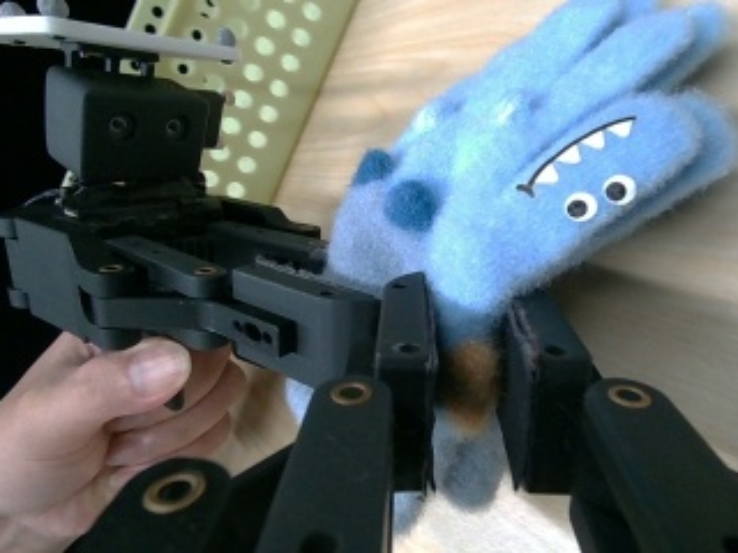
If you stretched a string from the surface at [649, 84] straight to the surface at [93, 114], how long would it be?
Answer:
It comes to 15.3 centimeters.
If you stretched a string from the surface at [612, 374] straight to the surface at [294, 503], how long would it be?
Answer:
It comes to 8.8 centimeters.
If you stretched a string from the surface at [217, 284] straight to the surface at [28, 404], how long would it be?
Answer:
It comes to 8.5 centimeters.
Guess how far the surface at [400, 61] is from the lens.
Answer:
The depth is 22.7 centimeters.
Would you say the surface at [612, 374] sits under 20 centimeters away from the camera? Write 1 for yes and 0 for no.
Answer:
1
